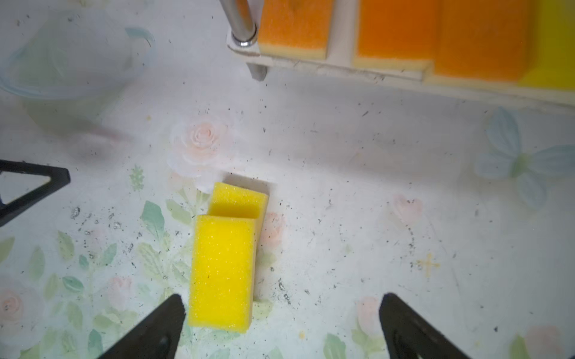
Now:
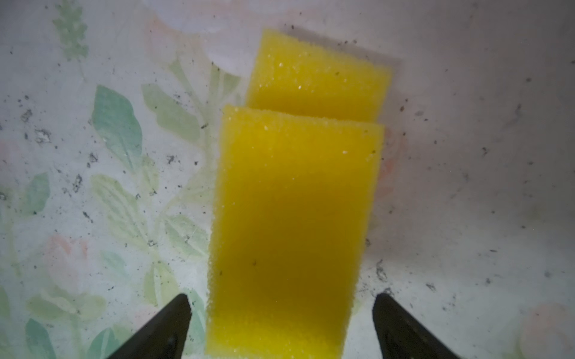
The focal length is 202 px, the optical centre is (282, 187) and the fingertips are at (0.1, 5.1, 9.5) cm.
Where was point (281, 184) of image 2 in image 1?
[217, 244]
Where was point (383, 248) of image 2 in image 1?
[280, 271]
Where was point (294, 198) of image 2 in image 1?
[223, 249]
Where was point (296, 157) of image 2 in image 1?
[222, 233]
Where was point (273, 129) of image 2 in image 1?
[214, 223]
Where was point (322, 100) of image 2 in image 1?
[238, 207]
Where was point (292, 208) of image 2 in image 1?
[222, 253]
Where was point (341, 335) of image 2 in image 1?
[245, 312]
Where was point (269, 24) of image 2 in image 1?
[221, 172]
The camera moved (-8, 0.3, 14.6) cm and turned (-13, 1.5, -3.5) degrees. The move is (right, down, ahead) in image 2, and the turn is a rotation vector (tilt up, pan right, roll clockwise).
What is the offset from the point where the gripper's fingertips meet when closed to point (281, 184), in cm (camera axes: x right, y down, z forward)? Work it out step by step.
In image 1: (217, 244)
Lens distortion: small
Without the rotation = (217, 244) rotated by (13, -1.5, 3.5) degrees = (212, 193)
Parallax in x = 212 − 281 = -69 px
Pixels from centre = 212 − 282 = -70 px
Depth = (focal length × move right − pixels from centre × move ahead) / parallax = (202 × (-8) − (-70) × 14.6) / (-69) = (-1616 − (-1022)) / (-69) = -594 / (-69) = 8.6 cm
Right of the camera = (x − centre x) × depth / focal length = (281 − 282) × 8.6 / 202 = 0.0 cm
Down from the camera = (y − centre y) × depth / focal length = (184 − 187) × 8.6 / 202 = -0.1 cm
Offset = (right, down, depth) − fingertips = (0.0, -0.1, 8.6) − (0.1, 5.1, 9.5) = (-0.1, -5.2, -0.9) cm
Between the fingers? no
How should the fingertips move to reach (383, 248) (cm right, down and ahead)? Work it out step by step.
In image 1: (280, 271)
Lens distortion: small
Without the rotation = (280, 271) rotated by (13, -1.5, 3.5) degrees = (272, 221)
Parallax in x = 272 − 383 = -111 px
Pixels from centre = 272 − 282 = -10 px
Depth = (focal length × move right − pixels from centre × move ahead) / parallax = (202 × (-8) − (-10) × 14.6) / (-111) = (-1616 − (-146)) / (-111) = -1470 / (-111) = 13.2 cm
Right of the camera ≈ 6.6 cm
Down from the camera ≈ 3.7 cm
Offset = (right, down, depth) − fingertips = (6.6, 3.7, 13.2) − (0.1, 5.1, 9.5) = (6.5, -1.4, 3.7) cm
Between the fingers? no
